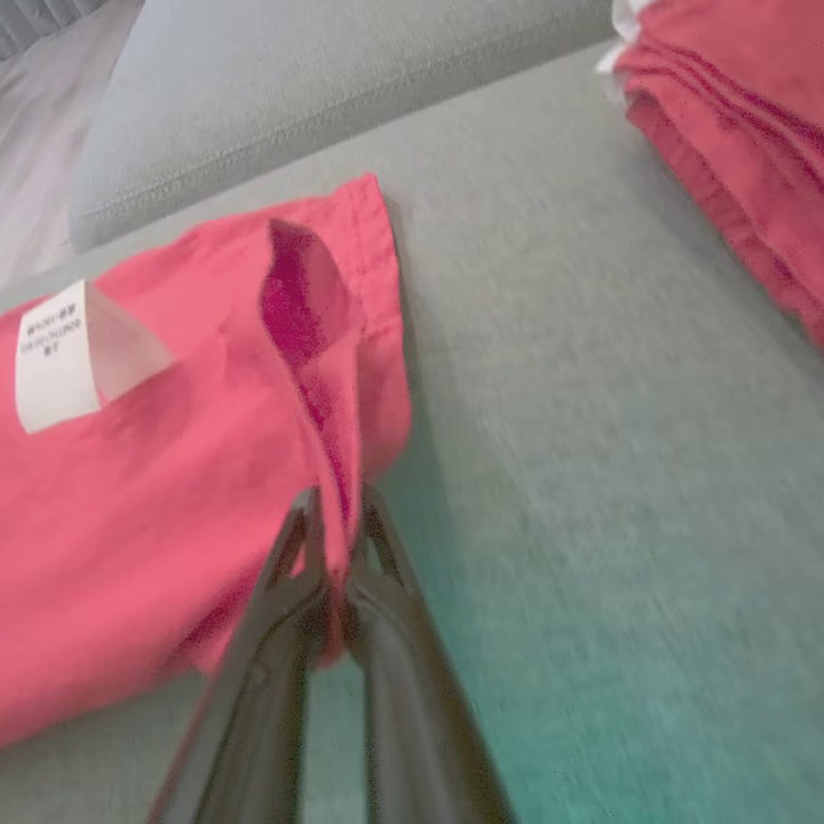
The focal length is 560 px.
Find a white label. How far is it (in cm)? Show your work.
Pixel: (56, 396)
Endpoints: (44, 301), (60, 422)
Apparent size = √((60 - 44)² + (422 - 301)²) = 122 px
Real size ≈ 3.1 cm
Distance = focal length × real size / apparent size = 560 × 3.1 / 122 = 14.2 cm
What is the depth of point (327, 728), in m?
0.131
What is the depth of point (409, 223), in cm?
22.5
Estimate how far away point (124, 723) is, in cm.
14.9
